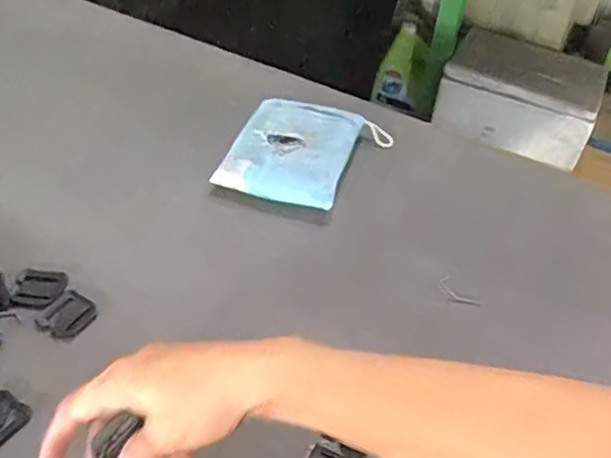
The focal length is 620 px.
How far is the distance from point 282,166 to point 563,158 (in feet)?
4.273

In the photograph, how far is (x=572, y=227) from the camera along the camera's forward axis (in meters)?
0.661

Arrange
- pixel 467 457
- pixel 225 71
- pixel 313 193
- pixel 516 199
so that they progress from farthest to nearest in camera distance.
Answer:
pixel 225 71 → pixel 516 199 → pixel 313 193 → pixel 467 457

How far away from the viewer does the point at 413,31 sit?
170.8 centimetres

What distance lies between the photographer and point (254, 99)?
0.785 metres

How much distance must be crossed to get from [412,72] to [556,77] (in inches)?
15.62

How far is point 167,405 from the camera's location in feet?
1.040

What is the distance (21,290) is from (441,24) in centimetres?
138.0

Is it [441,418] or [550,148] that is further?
[550,148]

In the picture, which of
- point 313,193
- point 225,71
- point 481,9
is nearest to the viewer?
point 313,193

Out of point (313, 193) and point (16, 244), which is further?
point (313, 193)

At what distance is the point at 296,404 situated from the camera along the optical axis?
30.5cm

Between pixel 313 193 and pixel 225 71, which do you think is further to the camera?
pixel 225 71

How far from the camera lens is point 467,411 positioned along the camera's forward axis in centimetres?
29.0

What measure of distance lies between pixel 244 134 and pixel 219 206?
0.279ft

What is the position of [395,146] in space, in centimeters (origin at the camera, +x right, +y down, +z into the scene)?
(10.1, -9.3, 69.9)

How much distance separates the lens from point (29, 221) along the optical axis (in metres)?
0.531

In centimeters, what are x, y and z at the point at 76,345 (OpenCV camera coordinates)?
(-17.0, 8.6, 46.0)

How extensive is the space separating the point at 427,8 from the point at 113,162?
1.527 metres

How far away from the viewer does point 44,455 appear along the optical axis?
1.146 feet

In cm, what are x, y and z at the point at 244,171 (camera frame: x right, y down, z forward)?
(-5.8, -5.5, 59.0)

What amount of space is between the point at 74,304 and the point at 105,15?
50.3 cm

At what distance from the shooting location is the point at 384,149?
0.698m
